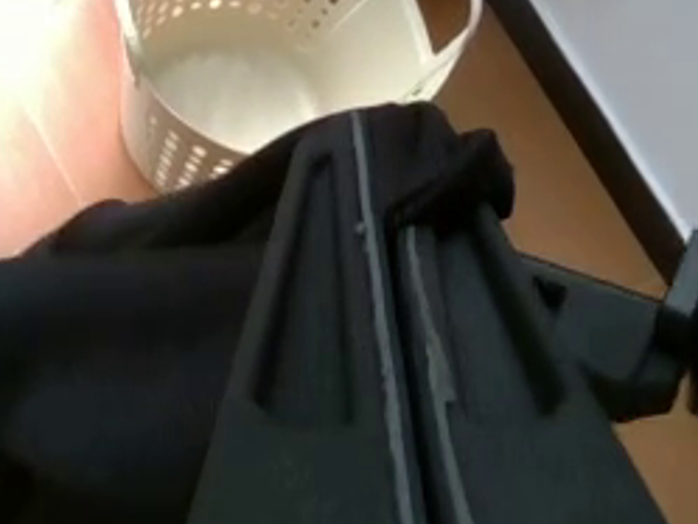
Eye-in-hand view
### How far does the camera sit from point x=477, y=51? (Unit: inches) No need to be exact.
Approximately 64in.

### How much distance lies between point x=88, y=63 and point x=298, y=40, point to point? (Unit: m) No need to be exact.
Just about 0.32m.

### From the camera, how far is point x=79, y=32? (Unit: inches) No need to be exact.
Around 53in.

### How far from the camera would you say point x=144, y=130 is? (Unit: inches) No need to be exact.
Somewhere near 44in.

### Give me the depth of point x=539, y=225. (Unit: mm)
1542mm, roughly.

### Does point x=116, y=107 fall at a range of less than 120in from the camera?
Yes.

